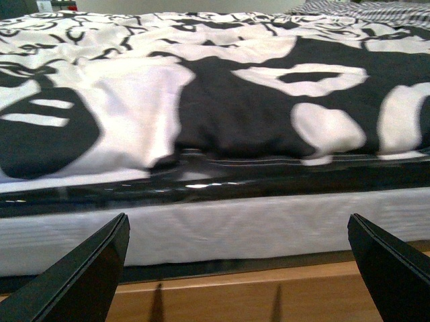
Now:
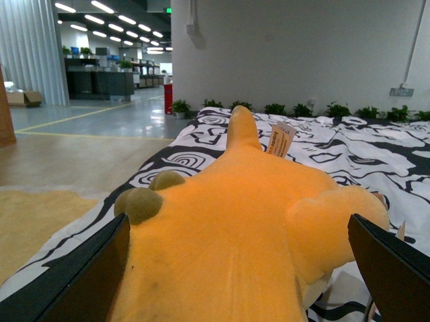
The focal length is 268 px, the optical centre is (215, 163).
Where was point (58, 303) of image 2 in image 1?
on the gripper
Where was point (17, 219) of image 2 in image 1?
out of view
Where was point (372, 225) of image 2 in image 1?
on the gripper
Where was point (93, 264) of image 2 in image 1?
on the gripper
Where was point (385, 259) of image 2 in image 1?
on the gripper
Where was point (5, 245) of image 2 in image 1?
out of view
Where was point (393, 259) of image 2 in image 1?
on the gripper
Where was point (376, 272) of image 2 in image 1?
on the gripper
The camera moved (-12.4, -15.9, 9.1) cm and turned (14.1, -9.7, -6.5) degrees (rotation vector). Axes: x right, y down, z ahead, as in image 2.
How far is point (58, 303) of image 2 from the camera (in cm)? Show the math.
Match in image 1: it moves with the camera, so can't triangulate
Estimated depth ≈ 6.2 cm
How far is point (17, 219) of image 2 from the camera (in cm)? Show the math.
Match in image 1: out of view, so can't triangulate
Estimated depth ≈ 155.8 cm
